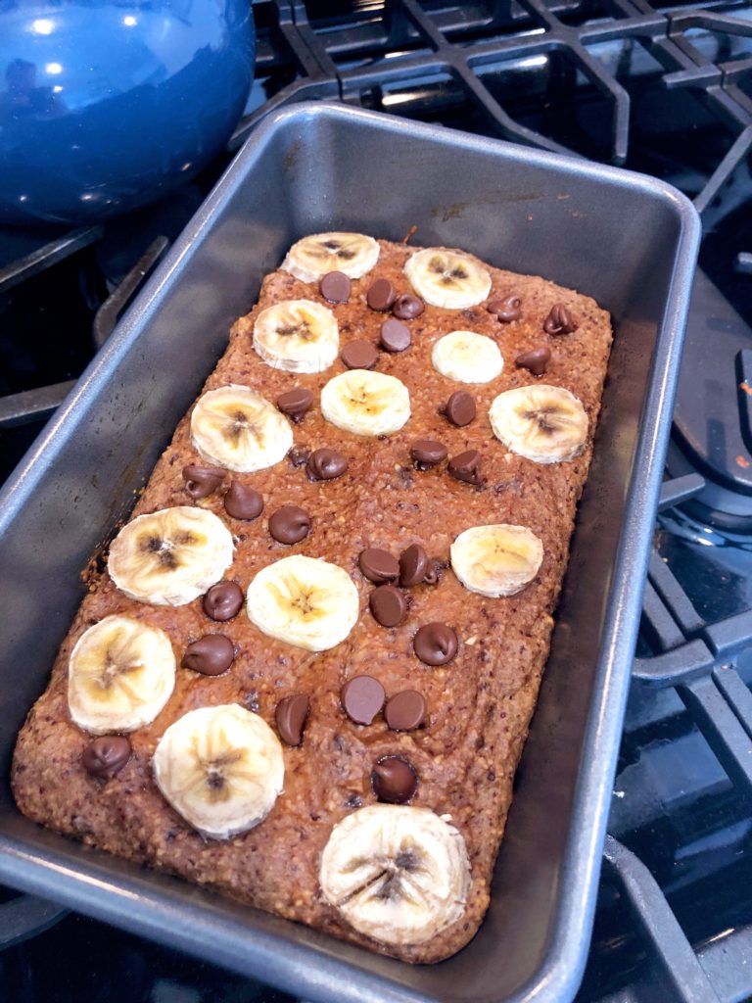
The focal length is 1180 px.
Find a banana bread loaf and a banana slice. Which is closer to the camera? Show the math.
Banana bread loaf: pixel (338, 598), depth ≈ 29.7 cm
Banana slice: pixel (395, 873), depth ≈ 26.1 cm
Depths: 26.1 < 29.7
Closer to the camera: banana slice
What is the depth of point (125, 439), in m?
0.317
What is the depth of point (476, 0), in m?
0.438
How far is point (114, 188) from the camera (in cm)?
34.0
